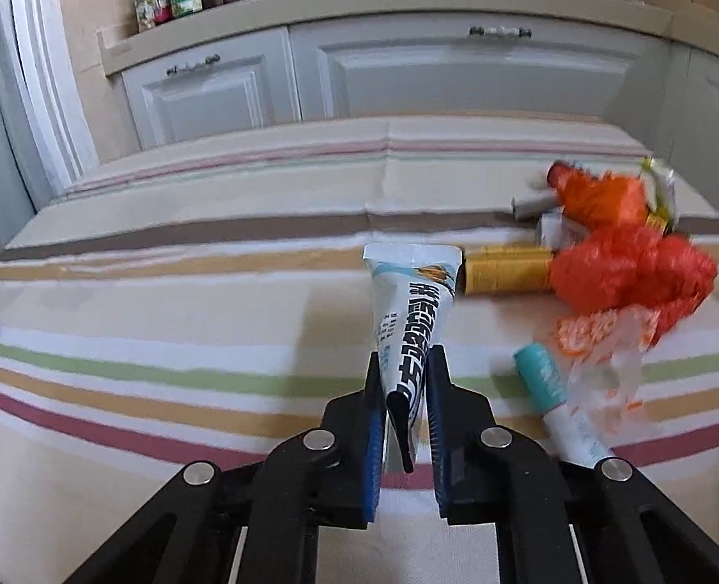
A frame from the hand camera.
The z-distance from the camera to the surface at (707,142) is 50.4 centimetres.
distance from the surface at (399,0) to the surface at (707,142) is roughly 66.6 centimetres
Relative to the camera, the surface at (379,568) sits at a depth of 11.1 centimetres.
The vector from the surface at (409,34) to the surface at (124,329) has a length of 66.7 centimetres.
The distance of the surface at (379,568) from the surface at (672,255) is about 18.7 centimetres.
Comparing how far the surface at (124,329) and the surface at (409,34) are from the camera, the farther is the surface at (409,34).
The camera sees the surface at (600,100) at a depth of 64.4 centimetres.
